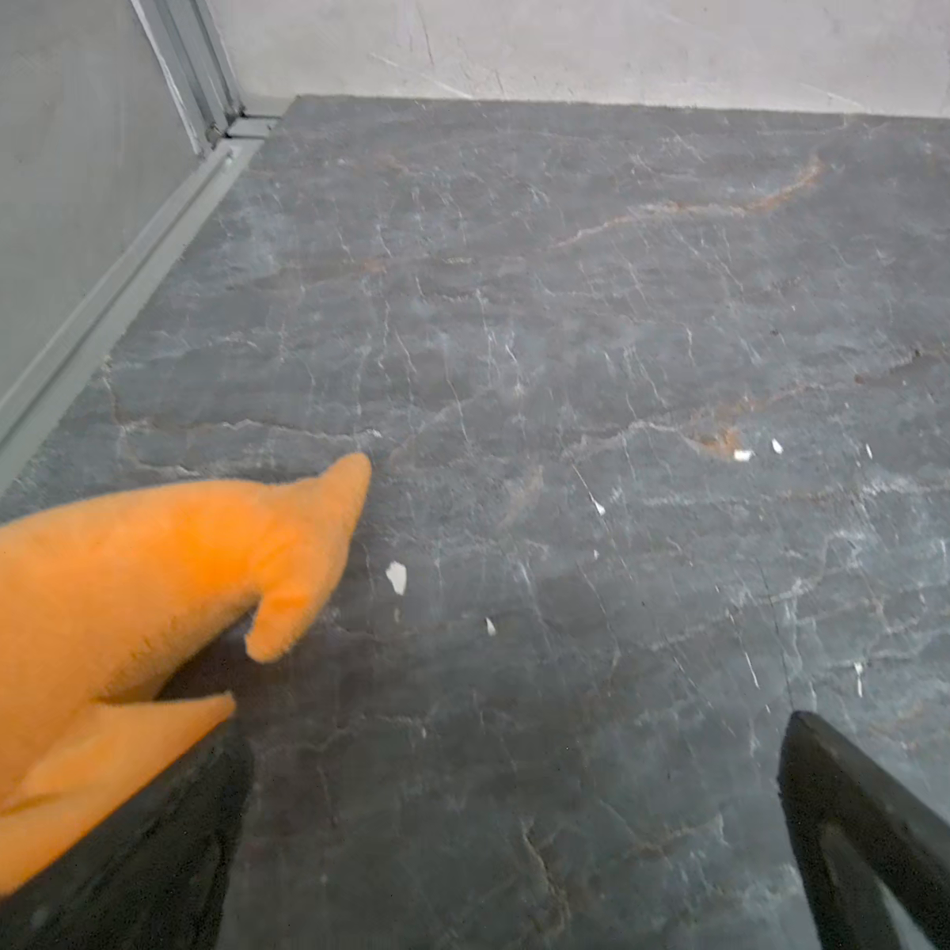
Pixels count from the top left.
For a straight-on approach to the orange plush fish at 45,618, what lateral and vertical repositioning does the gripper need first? Left: 10.2 cm, up: 0.6 cm.
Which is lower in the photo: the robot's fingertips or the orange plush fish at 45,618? The robot's fingertips.
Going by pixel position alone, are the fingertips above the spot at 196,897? Yep.
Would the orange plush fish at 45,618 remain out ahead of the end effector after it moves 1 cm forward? Yep.
